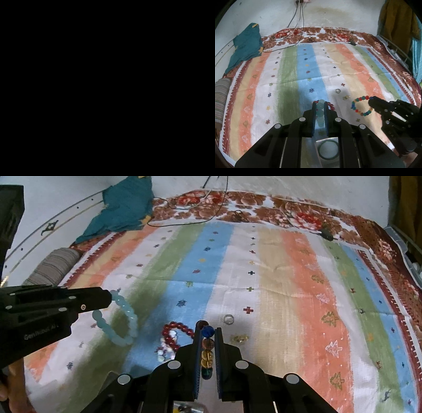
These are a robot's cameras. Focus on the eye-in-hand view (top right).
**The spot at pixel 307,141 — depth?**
0.203 meters

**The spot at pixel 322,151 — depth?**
0.182 meters

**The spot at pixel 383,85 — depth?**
0.380 meters

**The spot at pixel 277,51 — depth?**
0.516 meters

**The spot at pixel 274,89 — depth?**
0.312 meters

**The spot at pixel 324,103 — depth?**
0.118 meters

